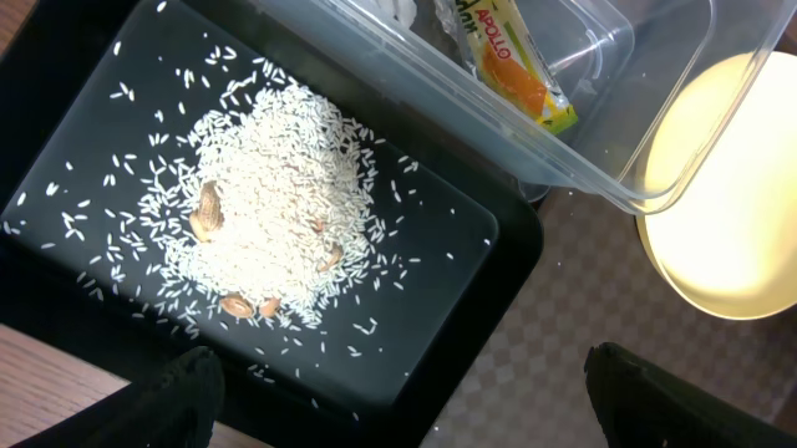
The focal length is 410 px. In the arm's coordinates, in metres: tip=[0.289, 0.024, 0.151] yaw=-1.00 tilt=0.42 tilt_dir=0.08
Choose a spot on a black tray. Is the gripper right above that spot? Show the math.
Black tray: pixel (62, 44)
Going straight down, the gripper lands at: (346, 257)
Error right in the picture: about -0.141 m
Error up in the picture: about 0.113 m
Picture right, in the arm's axes = (cos(yaw), sin(yaw)) = (cos(-1.00), sin(-1.00)) = (0.540, -0.841)
Picture up, in the arm's axes = (-sin(yaw), cos(yaw)) = (0.841, 0.540)
Move = error right * picture right + error up * picture up = -0.141 * (0.540, -0.841) + 0.113 * (0.841, 0.540) = (0.019, 0.180) m
Goal = tip + move = (0.289, 0.024) + (0.019, 0.180) = (0.308, 0.204) m
Length of the move = sqrt(0.019^2 + 0.180^2) = 0.181 m
Lined up (within 0.02 m)? 0.181 >= 0.02, so no
